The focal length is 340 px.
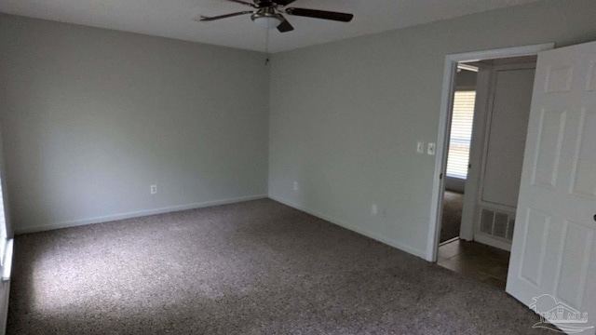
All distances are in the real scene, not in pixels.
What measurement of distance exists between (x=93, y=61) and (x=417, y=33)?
3.74 metres

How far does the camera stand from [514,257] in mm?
2799

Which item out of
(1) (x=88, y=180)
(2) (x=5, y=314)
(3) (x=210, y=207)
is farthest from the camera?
(3) (x=210, y=207)

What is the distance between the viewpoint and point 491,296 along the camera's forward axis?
2857 mm

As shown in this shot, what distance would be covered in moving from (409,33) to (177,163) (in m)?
3.48

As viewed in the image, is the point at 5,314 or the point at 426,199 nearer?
the point at 5,314

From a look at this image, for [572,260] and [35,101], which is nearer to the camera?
[572,260]

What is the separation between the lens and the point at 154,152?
4.66 m

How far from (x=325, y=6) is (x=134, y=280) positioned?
114 inches

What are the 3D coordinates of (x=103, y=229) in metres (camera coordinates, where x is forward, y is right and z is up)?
(4.13, -2.37, -0.76)

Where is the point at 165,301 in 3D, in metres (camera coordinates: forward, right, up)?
(2.62, -1.03, -1.04)

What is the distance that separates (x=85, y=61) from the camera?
402cm

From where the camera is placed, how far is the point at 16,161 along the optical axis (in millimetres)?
3760

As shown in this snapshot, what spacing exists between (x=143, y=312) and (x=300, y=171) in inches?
123

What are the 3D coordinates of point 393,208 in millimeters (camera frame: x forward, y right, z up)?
(3891, 1098, -477)

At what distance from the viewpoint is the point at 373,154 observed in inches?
159

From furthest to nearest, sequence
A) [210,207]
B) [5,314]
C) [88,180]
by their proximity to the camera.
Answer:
[210,207]
[88,180]
[5,314]

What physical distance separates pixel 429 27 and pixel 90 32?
3820 millimetres

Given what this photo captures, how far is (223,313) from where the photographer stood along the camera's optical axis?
2.49m

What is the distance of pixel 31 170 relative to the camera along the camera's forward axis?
3.85m

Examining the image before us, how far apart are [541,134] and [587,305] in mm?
1204

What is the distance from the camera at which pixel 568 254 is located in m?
2.35

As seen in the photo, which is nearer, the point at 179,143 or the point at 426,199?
the point at 426,199
